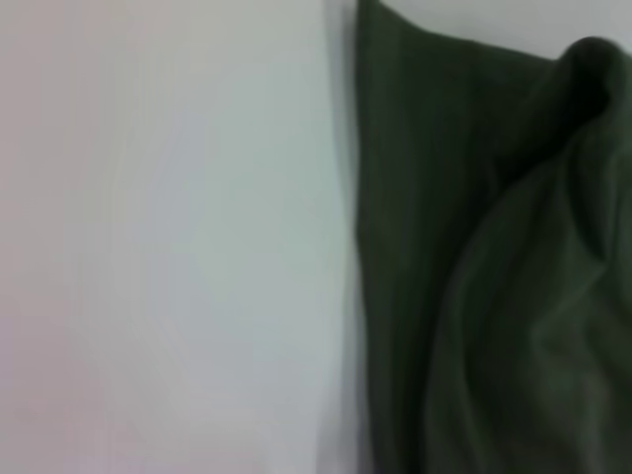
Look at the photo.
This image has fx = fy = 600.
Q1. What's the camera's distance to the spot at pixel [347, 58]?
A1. 10.5 inches

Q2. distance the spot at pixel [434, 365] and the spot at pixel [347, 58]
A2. 5.4 inches

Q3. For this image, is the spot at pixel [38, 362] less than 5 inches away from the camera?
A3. no

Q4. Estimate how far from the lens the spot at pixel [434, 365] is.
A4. 9.5 inches

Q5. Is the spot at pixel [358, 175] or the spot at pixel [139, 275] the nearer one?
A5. the spot at pixel [139, 275]

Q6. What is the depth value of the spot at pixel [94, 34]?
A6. 8.6 inches

